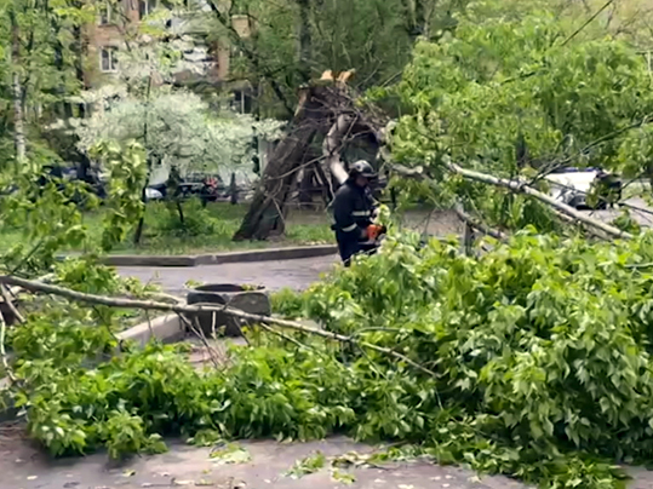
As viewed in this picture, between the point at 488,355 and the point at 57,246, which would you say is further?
the point at 57,246

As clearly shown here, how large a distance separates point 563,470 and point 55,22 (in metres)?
22.8

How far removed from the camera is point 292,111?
26649 millimetres

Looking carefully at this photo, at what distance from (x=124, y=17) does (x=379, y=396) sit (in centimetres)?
818

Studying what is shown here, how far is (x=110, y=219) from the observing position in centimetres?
792

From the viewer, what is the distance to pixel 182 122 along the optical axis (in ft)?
78.8

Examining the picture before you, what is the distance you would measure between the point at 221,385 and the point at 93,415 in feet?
2.50

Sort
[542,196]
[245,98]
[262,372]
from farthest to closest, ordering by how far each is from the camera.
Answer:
[245,98] → [542,196] → [262,372]

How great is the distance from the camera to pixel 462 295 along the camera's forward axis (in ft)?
22.6

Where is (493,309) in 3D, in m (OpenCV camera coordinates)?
(0.97, 0.38, 6.70)

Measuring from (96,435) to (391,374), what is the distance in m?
1.75

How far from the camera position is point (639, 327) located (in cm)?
644

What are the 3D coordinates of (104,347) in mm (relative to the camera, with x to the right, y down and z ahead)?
(-1401, 654, 7320)

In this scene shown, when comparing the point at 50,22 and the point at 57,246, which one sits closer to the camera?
the point at 57,246

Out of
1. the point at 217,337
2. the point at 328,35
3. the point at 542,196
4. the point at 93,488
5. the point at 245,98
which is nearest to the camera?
the point at 93,488

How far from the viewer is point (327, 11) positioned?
25542mm

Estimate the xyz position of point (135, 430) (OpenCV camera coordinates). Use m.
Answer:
(-1.01, 0.99, 6.15)

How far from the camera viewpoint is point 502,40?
12903 millimetres

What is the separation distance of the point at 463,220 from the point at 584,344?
5.58 meters

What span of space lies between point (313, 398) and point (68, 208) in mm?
2400

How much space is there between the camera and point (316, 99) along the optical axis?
17861mm

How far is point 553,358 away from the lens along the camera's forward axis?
5.81 metres
